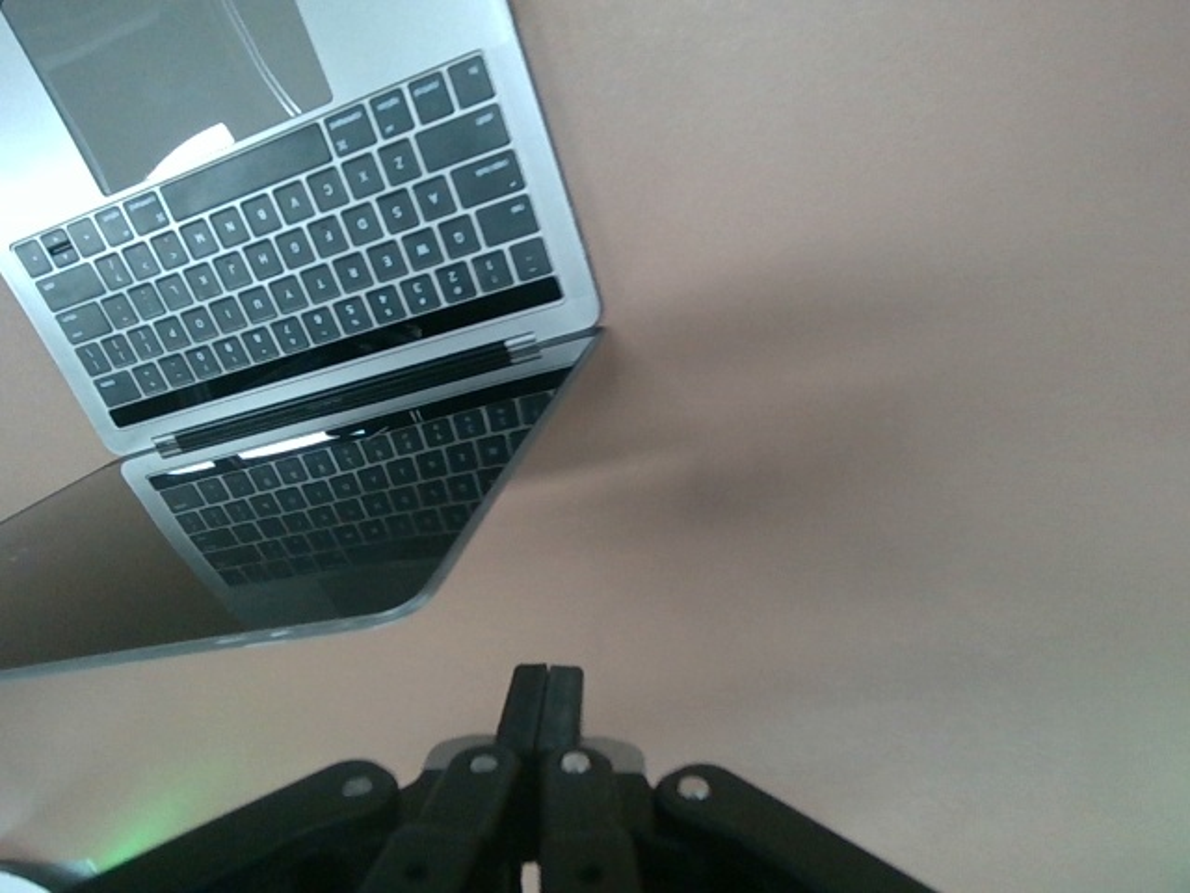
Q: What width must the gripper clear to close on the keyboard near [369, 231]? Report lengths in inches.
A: ~4.0 inches.
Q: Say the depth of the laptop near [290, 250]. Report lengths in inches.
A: ~13.2 inches.
